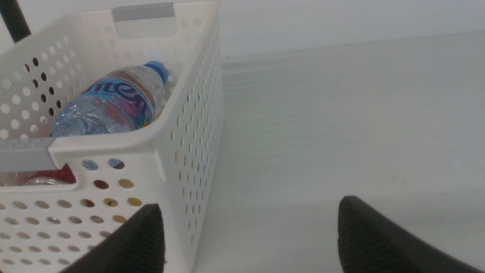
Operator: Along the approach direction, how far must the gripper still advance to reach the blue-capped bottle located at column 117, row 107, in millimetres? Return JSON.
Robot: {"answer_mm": 193}
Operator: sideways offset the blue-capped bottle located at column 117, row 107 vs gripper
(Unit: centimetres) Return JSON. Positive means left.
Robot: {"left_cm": 11.4}
